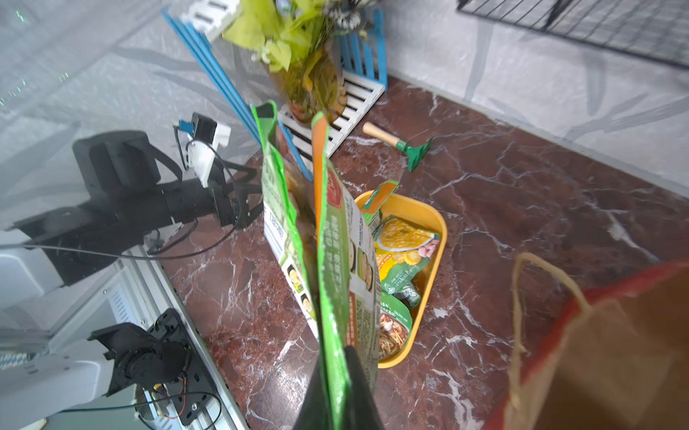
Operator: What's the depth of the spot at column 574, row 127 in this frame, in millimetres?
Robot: 442
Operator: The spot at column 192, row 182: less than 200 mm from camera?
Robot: no
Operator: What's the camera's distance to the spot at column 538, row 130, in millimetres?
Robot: 479
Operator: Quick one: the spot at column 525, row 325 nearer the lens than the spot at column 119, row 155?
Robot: no
